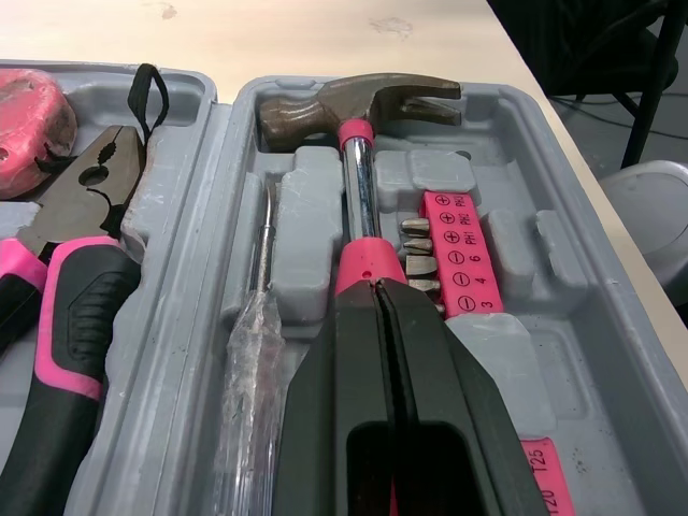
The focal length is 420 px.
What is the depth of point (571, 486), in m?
0.098
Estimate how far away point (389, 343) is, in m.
0.075
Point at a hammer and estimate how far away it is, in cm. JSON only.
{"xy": [355, 102], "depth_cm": 15.7}
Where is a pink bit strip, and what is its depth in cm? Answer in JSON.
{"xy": [457, 253], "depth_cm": 12.4}
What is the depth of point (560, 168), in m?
0.146
